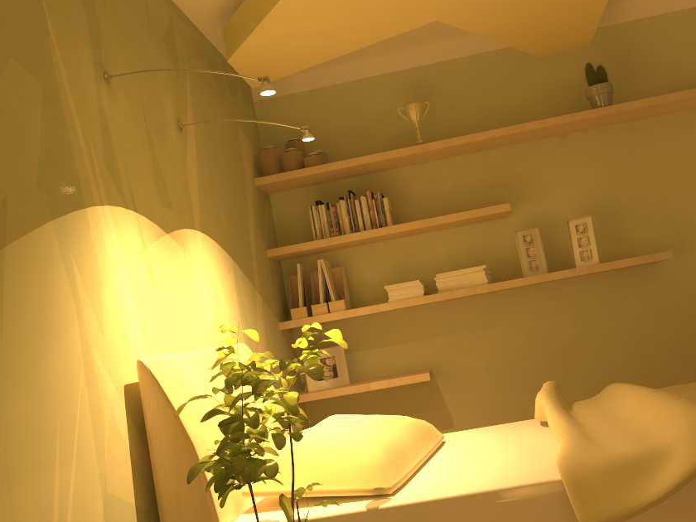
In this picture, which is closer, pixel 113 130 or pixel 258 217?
pixel 113 130

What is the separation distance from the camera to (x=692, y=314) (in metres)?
3.94

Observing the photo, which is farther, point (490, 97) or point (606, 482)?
point (490, 97)

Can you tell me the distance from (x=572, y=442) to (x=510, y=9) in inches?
82.2

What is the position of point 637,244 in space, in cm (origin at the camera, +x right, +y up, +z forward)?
(160, 9, 401)

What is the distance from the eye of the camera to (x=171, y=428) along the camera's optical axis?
6.82 feet

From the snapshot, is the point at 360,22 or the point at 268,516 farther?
the point at 360,22

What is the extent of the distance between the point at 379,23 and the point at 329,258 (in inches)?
58.6

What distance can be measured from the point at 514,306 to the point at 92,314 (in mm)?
2646

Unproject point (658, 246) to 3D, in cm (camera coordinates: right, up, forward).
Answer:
(171, 8, 399)

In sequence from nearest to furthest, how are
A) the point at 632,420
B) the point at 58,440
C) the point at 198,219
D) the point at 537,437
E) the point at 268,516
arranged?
1. the point at 58,440
2. the point at 268,516
3. the point at 632,420
4. the point at 537,437
5. the point at 198,219

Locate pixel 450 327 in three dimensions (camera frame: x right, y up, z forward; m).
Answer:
(0.58, -0.38, 4.13)

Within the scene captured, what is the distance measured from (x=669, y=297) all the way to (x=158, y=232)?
281 cm

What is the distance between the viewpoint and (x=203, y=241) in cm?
301

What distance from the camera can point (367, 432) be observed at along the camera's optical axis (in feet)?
7.65

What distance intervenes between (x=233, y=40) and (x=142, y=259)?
4.31 ft

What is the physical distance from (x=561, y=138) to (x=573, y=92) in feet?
0.89

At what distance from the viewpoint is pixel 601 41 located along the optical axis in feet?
13.5

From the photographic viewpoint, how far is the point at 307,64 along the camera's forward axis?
3.54 meters

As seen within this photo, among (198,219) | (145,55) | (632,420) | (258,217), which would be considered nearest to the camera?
(632,420)

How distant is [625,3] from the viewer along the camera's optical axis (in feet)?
13.5

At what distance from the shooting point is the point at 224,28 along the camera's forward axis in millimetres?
3332

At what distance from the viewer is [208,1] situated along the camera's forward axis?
3277mm
